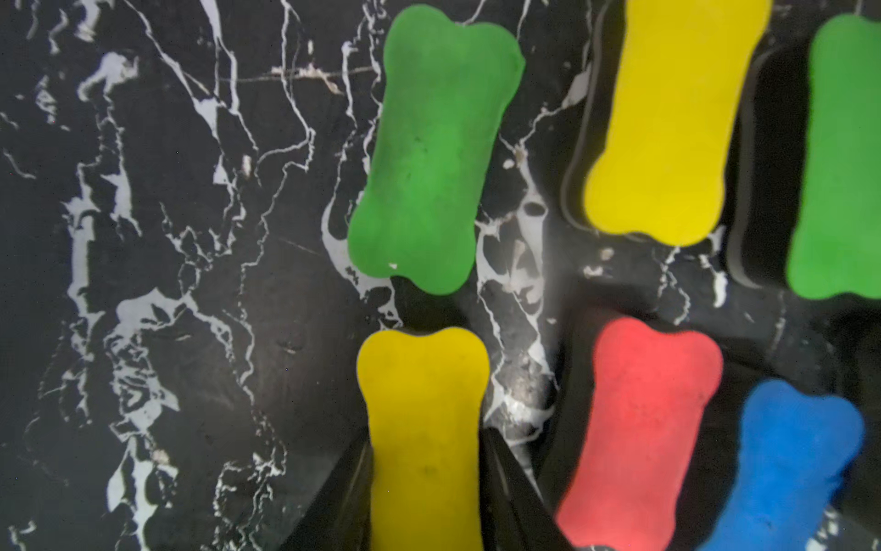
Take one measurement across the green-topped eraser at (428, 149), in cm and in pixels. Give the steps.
True size ~ 3.2 cm
Opposite edges: (376, 136), (488, 165)
Apparent size = sqrt((488 - 376)**2 + (165 - 136)**2) = 116 px
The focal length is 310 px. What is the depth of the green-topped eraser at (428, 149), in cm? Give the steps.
Depth = focal length * true size / apparent size = 310 * 3.2 / 116 = 8.6 cm
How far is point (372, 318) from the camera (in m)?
0.111
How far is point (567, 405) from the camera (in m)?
0.106
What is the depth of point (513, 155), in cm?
10.5
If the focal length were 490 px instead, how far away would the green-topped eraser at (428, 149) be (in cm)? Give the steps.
Depth = focal length * true size / apparent size = 490 * 3.2 / 116 = 13.5 cm
